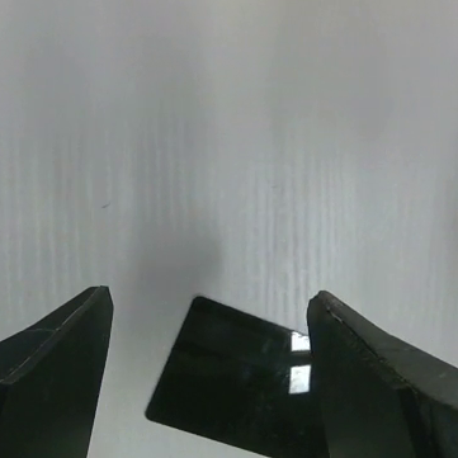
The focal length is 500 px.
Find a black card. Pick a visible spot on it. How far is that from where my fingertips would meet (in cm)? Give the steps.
Where the fingertips would meet: pixel (206, 304), depth ≈ 14.9 cm
Black card: pixel (235, 386), depth ≈ 20.0 cm
Forward = object depth - fingertip depth = 20.0 - 14.9 = 5.1 cm
Right of the fingertips ≈ 1.2 cm
Down from the fingertips ≈ 4.0 cm
Distance = √(forward² + right² + down²) = √(5.1² + 1.2² + 4.0²) = 6.6 cm
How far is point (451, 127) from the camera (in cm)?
20.2
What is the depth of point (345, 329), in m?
0.112
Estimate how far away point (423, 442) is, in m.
0.069
